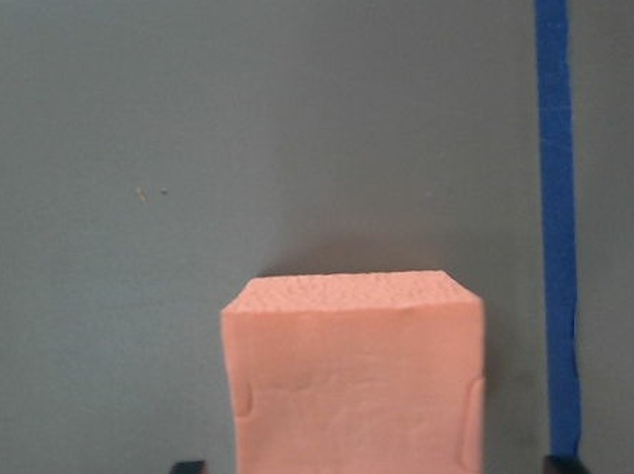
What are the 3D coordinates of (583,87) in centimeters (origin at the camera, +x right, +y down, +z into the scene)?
(8.1, -4.6, 20.1)

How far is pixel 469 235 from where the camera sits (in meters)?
0.207

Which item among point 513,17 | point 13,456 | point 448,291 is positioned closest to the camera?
point 448,291

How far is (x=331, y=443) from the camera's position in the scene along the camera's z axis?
0.509 ft

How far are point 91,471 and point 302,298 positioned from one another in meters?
0.107

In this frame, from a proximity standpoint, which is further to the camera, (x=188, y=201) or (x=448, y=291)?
(x=188, y=201)

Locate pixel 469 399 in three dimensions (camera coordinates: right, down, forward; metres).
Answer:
(0.035, 0.038, 0.152)

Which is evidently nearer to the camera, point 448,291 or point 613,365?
point 448,291

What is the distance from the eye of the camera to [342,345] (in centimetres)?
15.2

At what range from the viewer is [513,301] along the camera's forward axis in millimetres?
208

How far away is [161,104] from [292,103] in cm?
4.2

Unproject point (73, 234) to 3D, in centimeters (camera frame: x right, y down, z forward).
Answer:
(-7.9, -0.1, 21.7)

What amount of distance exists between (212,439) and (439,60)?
0.466 ft

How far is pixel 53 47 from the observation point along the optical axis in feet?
0.694

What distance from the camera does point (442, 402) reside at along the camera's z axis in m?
0.153

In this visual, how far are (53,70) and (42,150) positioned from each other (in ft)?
0.084

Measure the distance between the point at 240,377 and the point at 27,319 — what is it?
101 millimetres

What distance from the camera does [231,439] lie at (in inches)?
8.61

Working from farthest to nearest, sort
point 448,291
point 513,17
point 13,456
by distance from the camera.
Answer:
point 13,456 → point 513,17 → point 448,291

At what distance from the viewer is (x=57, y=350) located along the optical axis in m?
0.220

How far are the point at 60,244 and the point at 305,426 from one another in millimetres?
110

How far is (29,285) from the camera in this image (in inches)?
8.62

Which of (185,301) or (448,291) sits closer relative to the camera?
(448,291)
